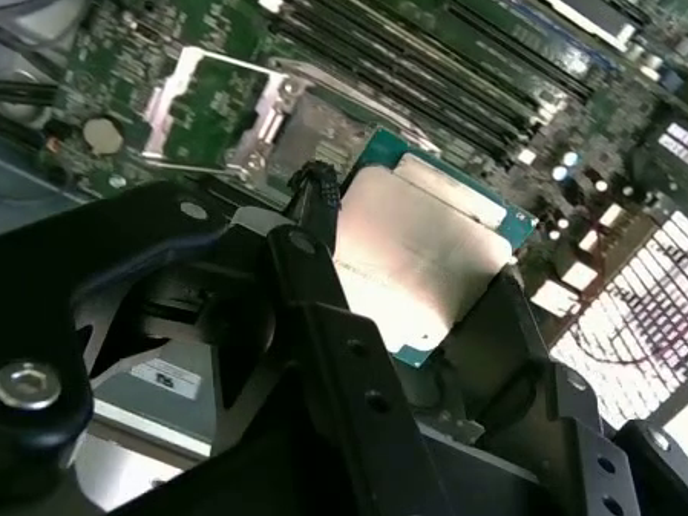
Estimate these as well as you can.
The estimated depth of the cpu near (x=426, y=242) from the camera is 5.9 inches.
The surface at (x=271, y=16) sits 11.7 inches from the camera.
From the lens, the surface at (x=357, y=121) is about 13.0 inches away.
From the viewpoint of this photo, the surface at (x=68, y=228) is 3.6 inches away.
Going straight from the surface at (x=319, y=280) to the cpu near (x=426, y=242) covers 2.0 inches.
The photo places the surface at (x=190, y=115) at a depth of 13.2 inches.
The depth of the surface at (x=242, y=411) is 4.0 inches.
